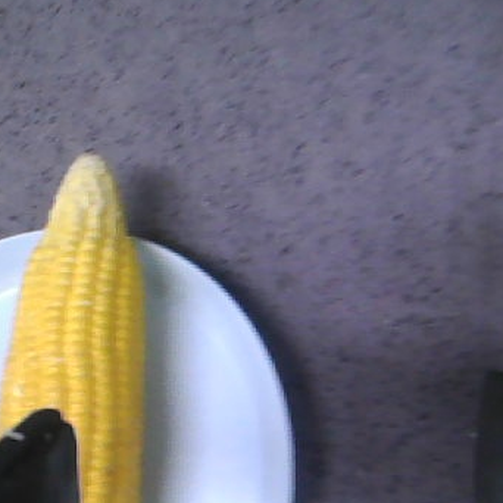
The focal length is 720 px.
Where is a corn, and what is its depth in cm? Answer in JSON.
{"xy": [77, 344], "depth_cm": 22.6}
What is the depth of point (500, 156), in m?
0.265
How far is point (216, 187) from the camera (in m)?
0.285
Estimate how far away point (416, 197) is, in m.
0.267
